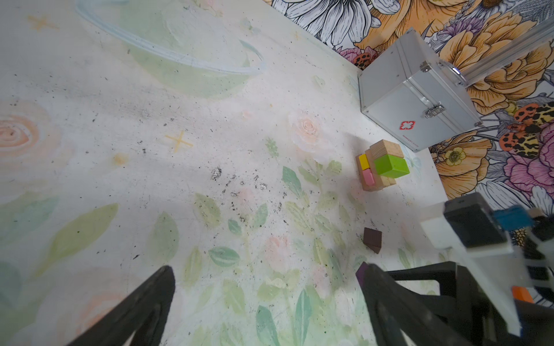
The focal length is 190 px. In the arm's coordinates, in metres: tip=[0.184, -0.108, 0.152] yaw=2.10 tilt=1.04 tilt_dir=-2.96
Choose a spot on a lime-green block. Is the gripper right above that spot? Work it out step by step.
Lime-green block: pixel (391, 166)
Spot straight below the gripper: (200, 277)
Gap right in the picture ≈ 0.293 m
Gap up in the picture ≈ 0.161 m
Picture right, in the arm's axes = (cos(yaw), sin(yaw)) = (cos(2.10), sin(2.10)) = (-0.505, 0.863)
Picture up, in the arm's axes = (-sin(yaw), cos(yaw)) = (-0.863, -0.505)
Move = gap right × picture right + gap up × picture up = 0.293 × (-0.505, 0.863) + 0.161 × (-0.863, -0.505) = (-0.287, 0.172) m
Goal = tip + move = (0.184, -0.108) + (-0.287, 0.172) = (-0.103, 0.064) m
Length of the move = √((-0.287)² + 0.172²) = 0.335 m
Lined up (within 0.02 m)? 0.335 ≥ 0.02, so no
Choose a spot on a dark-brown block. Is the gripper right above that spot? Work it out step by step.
Dark-brown block: pixel (372, 234)
Spot straight below the gripper: (200, 277)
Gap right in the picture ≈ 0.291 m
Gap up in the picture ≈ 0.059 m
Picture right, in the arm's axes = (cos(yaw), sin(yaw)) = (cos(2.10), sin(2.10)) = (-0.505, 0.863)
Picture up, in the arm's axes = (-sin(yaw), cos(yaw)) = (-0.863, -0.505)
Move = gap right × picture right + gap up × picture up = 0.291 × (-0.505, 0.863) + 0.059 × (-0.863, -0.505) = (-0.198, 0.221) m
Goal = tip + move = (0.184, -0.108) + (-0.198, 0.221) = (-0.014, 0.113) m
Length of the move = √((-0.198)² + 0.221²) = 0.297 m
Lined up (within 0.02 m)? 0.297 ≥ 0.02, so no
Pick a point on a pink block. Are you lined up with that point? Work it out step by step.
Pink block: pixel (368, 176)
Spot straight below the gripper: (200, 277)
Gap right in the picture ≈ 0.296 m
Gap up in the picture ≈ 0.164 m
Picture right, in the arm's axes = (cos(yaw), sin(yaw)) = (cos(2.10), sin(2.10)) = (-0.505, 0.863)
Picture up, in the arm's axes = (-sin(yaw), cos(yaw)) = (-0.863, -0.505)
Move = gap right × picture right + gap up × picture up = 0.296 × (-0.505, 0.863) + 0.164 × (-0.863, -0.505) = (-0.291, 0.173) m
Goal = tip + move = (0.184, -0.108) + (-0.291, 0.173) = (-0.107, 0.065) m
Length of the move = √((-0.291)² + 0.173²) = 0.339 m
Lined up (within 0.02 m)? 0.339 ≥ 0.02, so no
